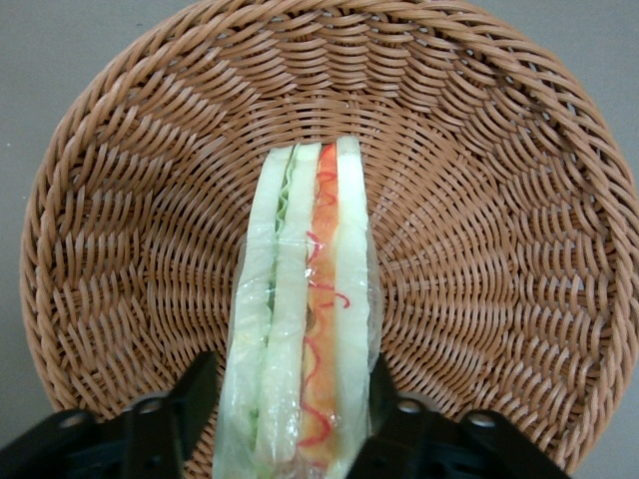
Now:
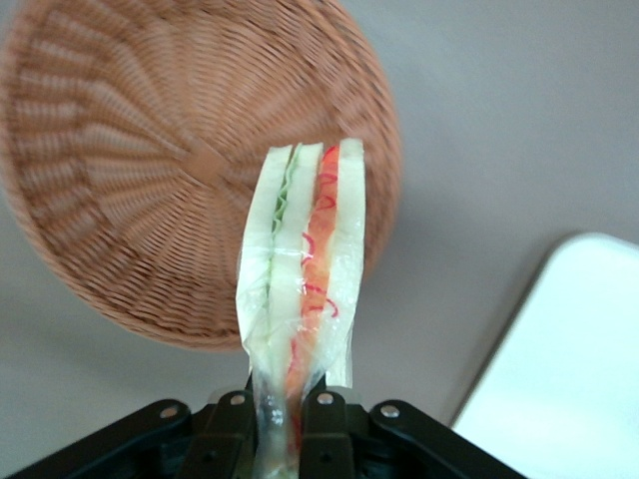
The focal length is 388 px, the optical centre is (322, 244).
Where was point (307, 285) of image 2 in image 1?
moved
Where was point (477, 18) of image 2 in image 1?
out of view
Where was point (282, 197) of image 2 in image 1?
moved
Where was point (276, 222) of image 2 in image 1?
moved
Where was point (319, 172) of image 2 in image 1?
moved
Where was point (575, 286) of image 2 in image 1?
out of view
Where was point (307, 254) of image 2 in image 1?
moved
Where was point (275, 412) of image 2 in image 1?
moved
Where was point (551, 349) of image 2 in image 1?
out of view
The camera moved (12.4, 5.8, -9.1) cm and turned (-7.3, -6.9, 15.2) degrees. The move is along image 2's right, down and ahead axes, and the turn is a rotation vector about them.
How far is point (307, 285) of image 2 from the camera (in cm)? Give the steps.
Same point in image 1: it moved, so can't triangulate
Depth ≈ 14.6 cm
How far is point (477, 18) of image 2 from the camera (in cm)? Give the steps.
Same point in image 1: out of view, so can't triangulate
Depth ≈ 27.9 cm
